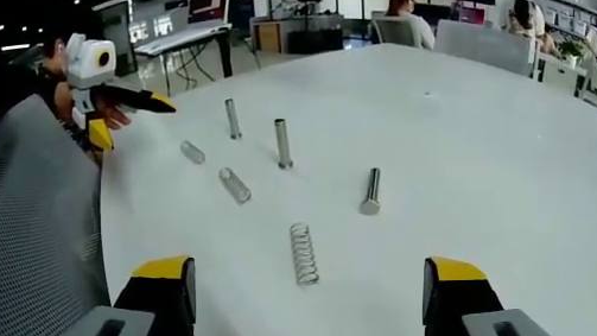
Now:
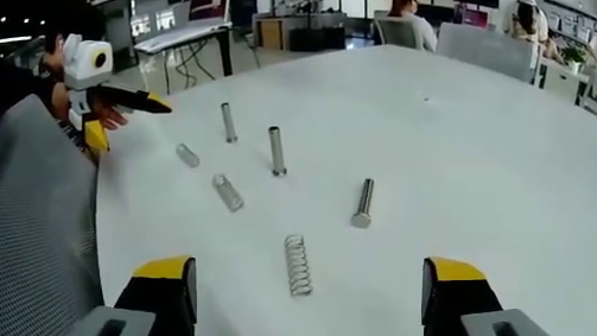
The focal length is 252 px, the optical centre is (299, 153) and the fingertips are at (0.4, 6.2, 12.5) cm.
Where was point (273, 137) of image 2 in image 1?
[279, 129]
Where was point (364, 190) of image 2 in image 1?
[370, 179]
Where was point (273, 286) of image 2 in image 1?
[276, 279]
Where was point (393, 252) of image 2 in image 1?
[401, 238]
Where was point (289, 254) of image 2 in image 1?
[294, 243]
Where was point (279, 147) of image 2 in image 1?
[285, 140]
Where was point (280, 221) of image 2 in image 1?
[287, 211]
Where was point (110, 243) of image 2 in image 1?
[115, 243]
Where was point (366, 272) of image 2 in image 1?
[374, 258]
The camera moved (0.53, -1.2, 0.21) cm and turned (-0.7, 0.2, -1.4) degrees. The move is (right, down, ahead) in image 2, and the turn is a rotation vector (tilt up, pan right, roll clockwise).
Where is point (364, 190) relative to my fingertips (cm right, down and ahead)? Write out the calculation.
In image 1: (370, 179)
Lens distortion: too large to triangulate
Estimated depth ≈ 25.2 cm
Right of the camera ≈ 6.6 cm
Down from the camera ≈ 3.9 cm
From the fingertips = (right, down, depth) - fingertips = (6.6, 3.9, 25.2) - (0.4, 6.2, 12.5) = (6.2, -2.3, 12.7) cm
Is that point where the fingertips would close? no
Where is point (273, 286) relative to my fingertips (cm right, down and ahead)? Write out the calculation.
In image 1: (276, 279)
Lens distortion: too large to triangulate
Estimated depth ≈ 17.3 cm
Right of the camera ≈ -2.0 cm
Down from the camera ≈ 10.2 cm
From the fingertips = (right, down, depth) - fingertips = (-2.0, 10.2, 17.3) - (0.4, 6.2, 12.5) = (-2.4, 4.0, 4.8) cm
Is that point where the fingertips would close? no
